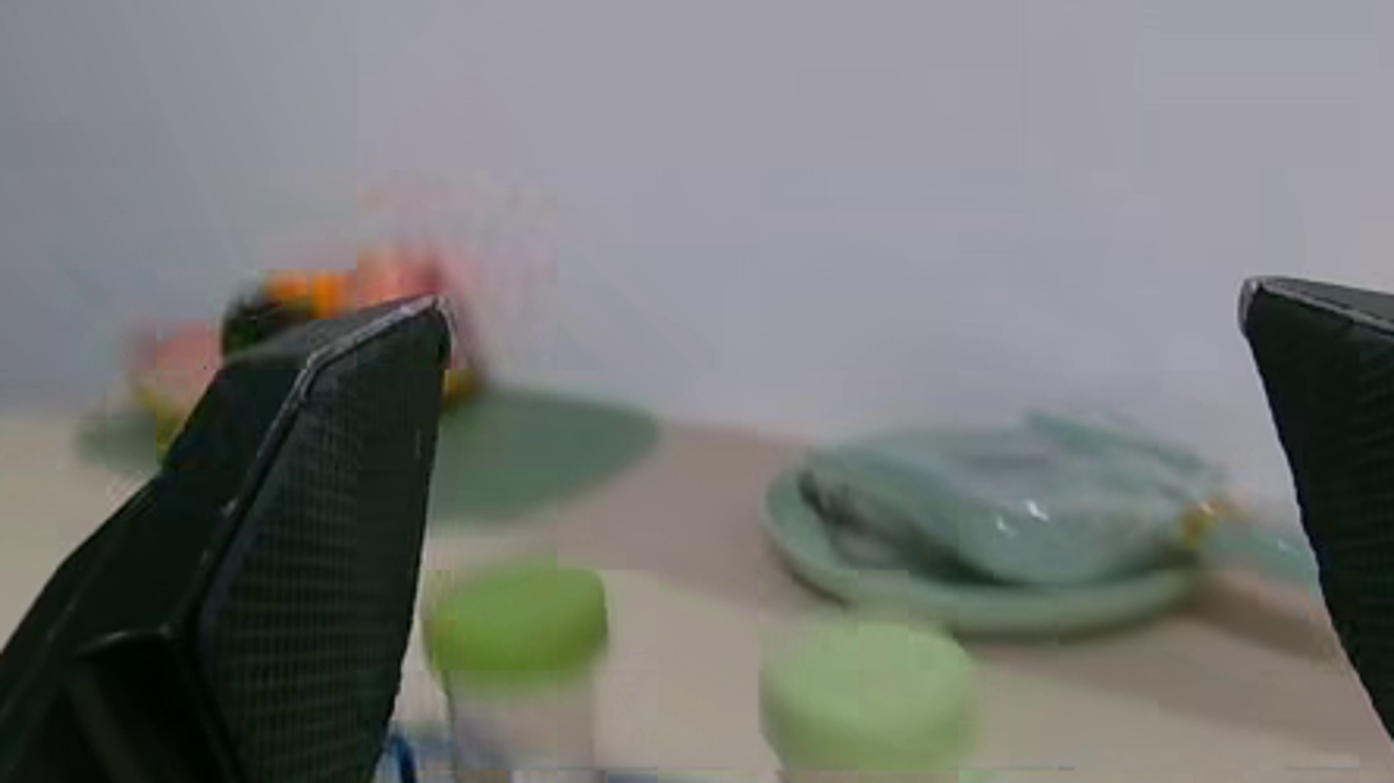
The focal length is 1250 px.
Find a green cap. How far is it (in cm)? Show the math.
Position in the image: (872, 696)
Edge pixels: (762, 695), (975, 695)
Size in the image = 975 - 762 = 213 px
True size ≈ 3.3 cm
Distance = focal length * true size / size in the image = 1250 * 3.3 / 213 = 19.4 cm
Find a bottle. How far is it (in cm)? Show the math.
Position in the image: (518, 634)
Edge pixels: (446, 687), (593, 687)
Size in the image = 593 - 446 = 147 px
True size ≈ 2.6 cm
Distance = focal length * true size / size in the image = 1250 * 2.6 / 147 = 22.1 cm
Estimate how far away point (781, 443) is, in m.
0.676
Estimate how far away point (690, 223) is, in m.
0.683
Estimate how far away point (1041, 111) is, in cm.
57.9
